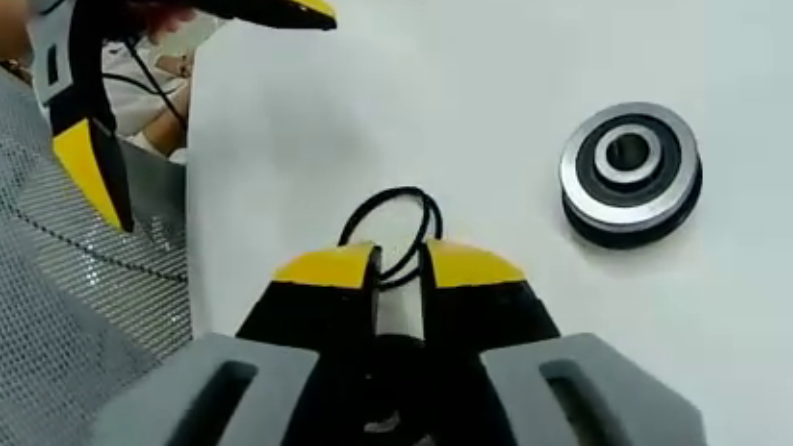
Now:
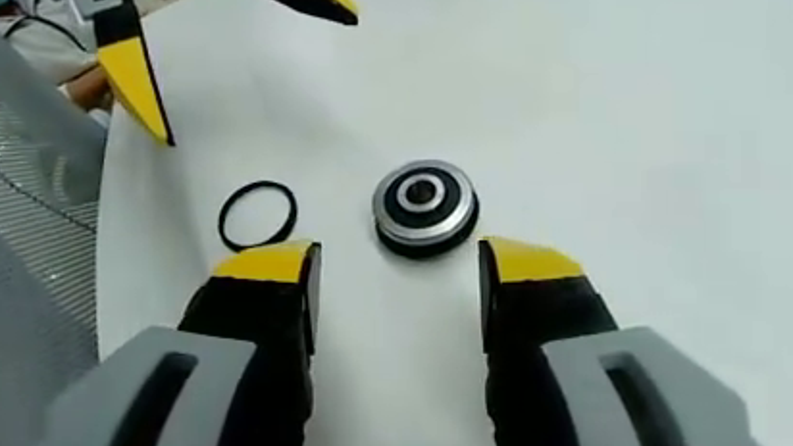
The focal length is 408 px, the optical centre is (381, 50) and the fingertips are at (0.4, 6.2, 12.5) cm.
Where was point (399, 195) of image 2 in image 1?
[597, 157]
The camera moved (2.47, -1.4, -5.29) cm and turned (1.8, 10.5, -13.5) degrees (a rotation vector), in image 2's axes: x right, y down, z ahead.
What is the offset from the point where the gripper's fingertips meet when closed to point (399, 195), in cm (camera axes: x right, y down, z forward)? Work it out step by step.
Match in image 1: (597, 157)
Lens distortion: too large to triangulate
Depth ~ 15.8 cm
Right of the camera ~ 0.7 cm
Down from the camera ~ 5.8 cm
Offset = (right, down, depth) - fingertips = (0.7, 5.8, 15.8) - (0.4, 6.2, 12.5) = (0.3, -0.4, 3.3) cm
Between the fingers? no
